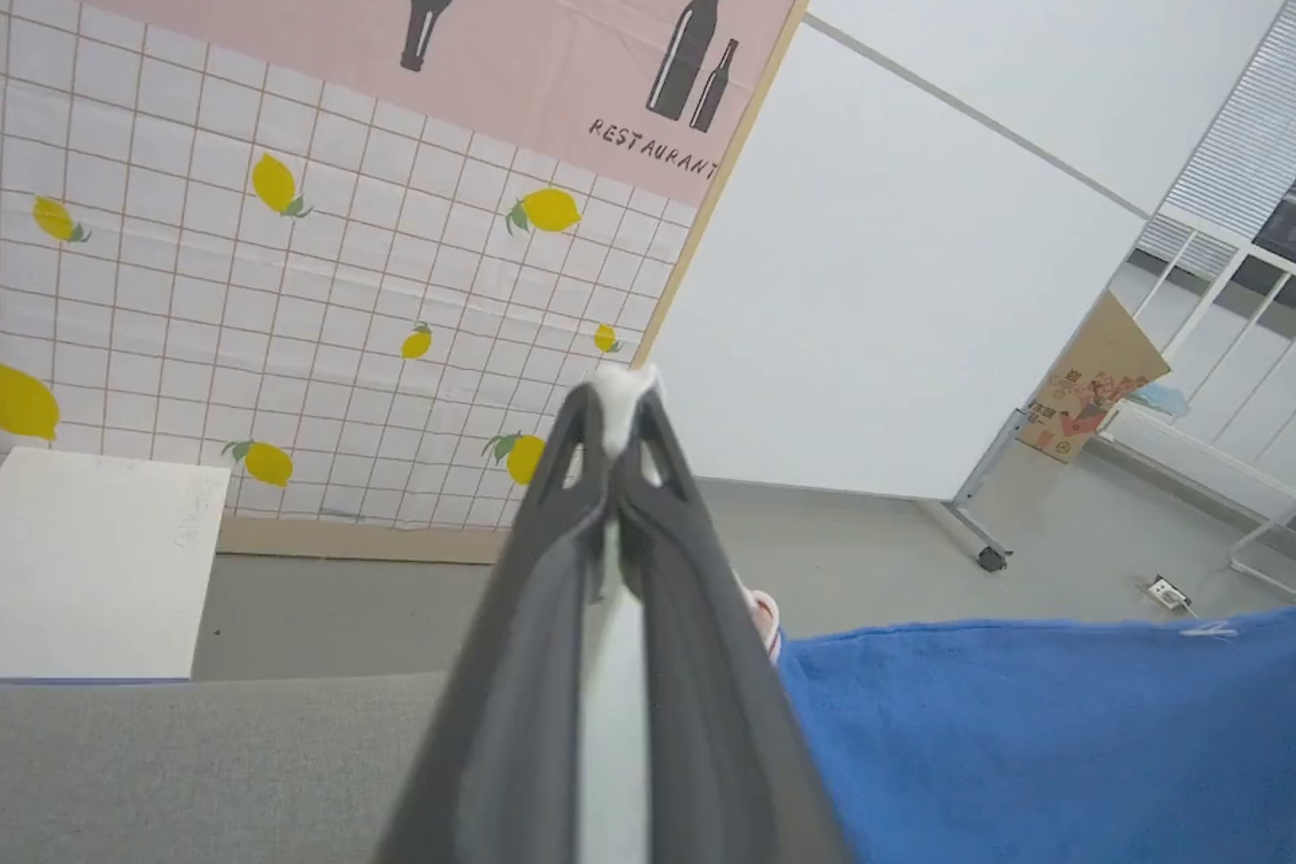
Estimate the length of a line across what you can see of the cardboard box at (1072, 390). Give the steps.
Real size ≈ 52.2 cm
Edge pixels: (1020, 439), (1140, 328)
Apparent size = sqrt((1140 - 1020)^2 + (439 - 328)^2) = 163 px
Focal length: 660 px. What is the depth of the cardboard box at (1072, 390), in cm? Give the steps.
Depth = focal length * real size / apparent size = 660 * 52.2 / 163 = 211.4 cm
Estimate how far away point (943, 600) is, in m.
1.255
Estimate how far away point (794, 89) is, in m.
0.861
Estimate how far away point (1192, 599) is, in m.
1.644
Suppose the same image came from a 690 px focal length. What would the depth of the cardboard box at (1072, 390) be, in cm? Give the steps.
Depth = focal length * real size / apparent size = 690 * 52.2 / 163 = 221.0 cm
